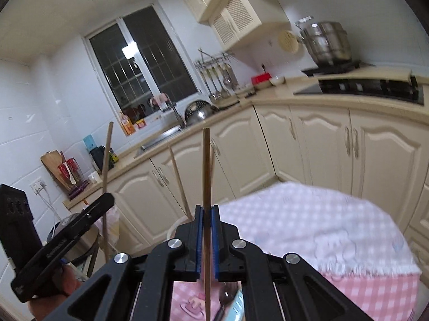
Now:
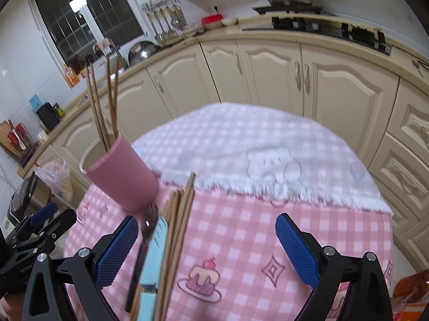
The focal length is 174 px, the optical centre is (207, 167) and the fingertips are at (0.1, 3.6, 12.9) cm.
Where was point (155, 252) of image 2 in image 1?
[234, 317]
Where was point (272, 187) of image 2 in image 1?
[334, 266]
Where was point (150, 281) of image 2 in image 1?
out of view
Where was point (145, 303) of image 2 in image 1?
out of view
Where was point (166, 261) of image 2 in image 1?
out of view
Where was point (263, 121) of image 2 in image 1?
[326, 204]
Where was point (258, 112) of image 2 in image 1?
[322, 195]
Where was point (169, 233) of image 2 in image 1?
[248, 304]
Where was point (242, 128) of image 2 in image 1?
[309, 212]
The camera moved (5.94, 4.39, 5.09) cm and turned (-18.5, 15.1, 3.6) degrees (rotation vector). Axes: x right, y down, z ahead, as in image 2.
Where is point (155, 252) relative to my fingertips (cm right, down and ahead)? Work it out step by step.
Same point in image 1: (234, 317)
Lens distortion: too large to triangulate
Depth ≈ 19.2 cm
Right of the camera ≈ -6.5 cm
Down from the camera ≈ 10.8 cm
From the fingertips = (right, down, depth) - fingertips = (-6.5, 10.8, 19.2) - (0.1, 3.6, 12.9) = (-6.6, 7.2, 6.3) cm
Between the fingers? no
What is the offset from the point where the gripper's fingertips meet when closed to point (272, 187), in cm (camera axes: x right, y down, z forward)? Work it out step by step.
Same point in image 1: (334, 266)
Lens distortion: too large to triangulate
Depth ≈ 20.5 cm
Right of the camera ≈ 8.1 cm
Down from the camera ≈ 2.5 cm
From the fingertips = (right, down, depth) - fingertips = (8.1, 2.5, 20.5) - (0.1, 3.6, 12.9) = (8.0, -1.1, 7.6) cm
Between the fingers? no
